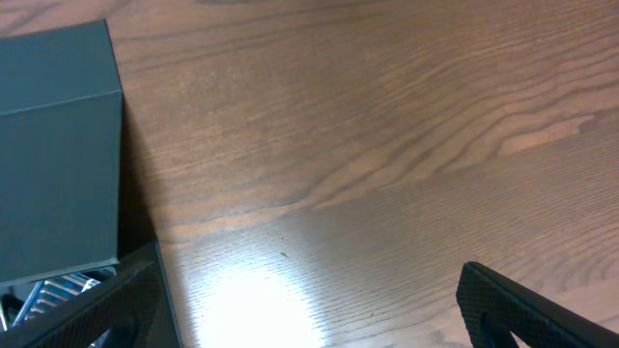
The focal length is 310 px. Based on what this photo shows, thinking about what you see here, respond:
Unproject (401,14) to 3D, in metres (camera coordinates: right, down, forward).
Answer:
(0.106, -0.176, 0.347)

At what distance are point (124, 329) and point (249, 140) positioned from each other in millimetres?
276

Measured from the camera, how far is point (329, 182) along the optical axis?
1.161 ft

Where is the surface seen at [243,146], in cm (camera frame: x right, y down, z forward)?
(-7.0, -2.9, 34.7)

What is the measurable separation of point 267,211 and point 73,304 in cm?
28.8

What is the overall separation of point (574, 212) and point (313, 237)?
311 millimetres

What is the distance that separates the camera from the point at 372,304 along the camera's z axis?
1.194ft

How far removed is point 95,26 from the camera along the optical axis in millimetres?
330

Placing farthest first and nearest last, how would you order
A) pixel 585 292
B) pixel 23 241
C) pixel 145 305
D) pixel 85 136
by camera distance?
pixel 585 292
pixel 85 136
pixel 23 241
pixel 145 305

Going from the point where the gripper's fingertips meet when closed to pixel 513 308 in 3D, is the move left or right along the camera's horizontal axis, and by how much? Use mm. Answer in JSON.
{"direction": "right", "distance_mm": 48}

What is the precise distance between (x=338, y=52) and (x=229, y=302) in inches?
12.06

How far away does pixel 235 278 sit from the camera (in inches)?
13.97

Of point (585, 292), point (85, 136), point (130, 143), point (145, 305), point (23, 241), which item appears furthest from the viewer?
point (585, 292)

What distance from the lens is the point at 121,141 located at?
30.9cm

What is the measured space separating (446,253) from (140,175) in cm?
35.8

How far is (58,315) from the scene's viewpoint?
61mm

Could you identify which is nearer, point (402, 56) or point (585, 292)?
point (402, 56)

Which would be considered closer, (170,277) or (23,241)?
(23,241)

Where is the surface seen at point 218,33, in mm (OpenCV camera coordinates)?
(-96, -151, 339)

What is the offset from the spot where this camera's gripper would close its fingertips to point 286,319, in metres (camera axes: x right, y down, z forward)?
(-0.023, 0.134, 0.265)

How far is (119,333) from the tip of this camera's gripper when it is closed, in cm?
5.1

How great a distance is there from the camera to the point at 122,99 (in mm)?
332

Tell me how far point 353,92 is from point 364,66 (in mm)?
31

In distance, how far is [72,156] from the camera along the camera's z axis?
303 mm

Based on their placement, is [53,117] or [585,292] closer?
[53,117]

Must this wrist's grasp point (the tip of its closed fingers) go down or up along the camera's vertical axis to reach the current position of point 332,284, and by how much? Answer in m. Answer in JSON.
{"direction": "down", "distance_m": 0.094}

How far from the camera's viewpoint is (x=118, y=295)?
2.93 inches
